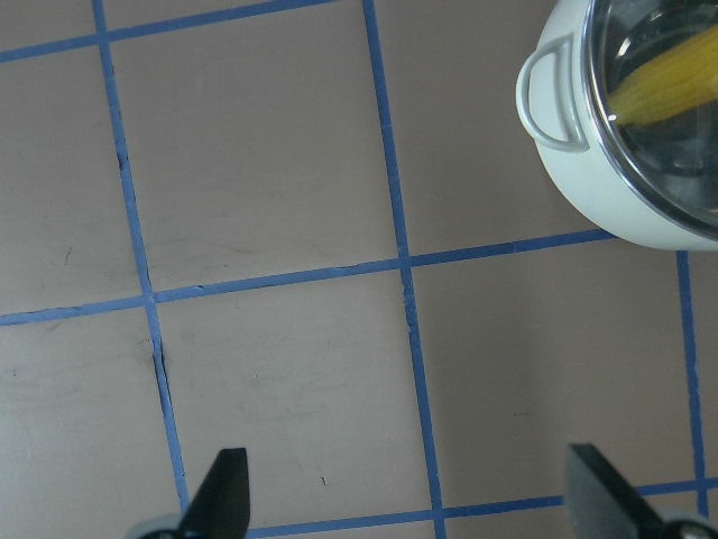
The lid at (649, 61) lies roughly 35.2 cm from the fingertips.
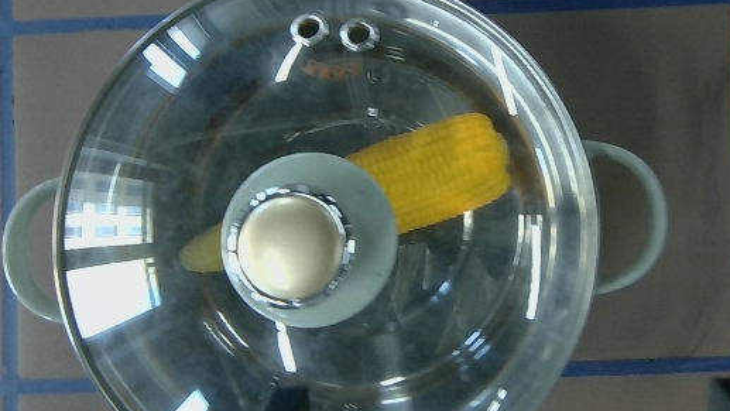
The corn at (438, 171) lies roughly 17.5 cm from the fingertips.
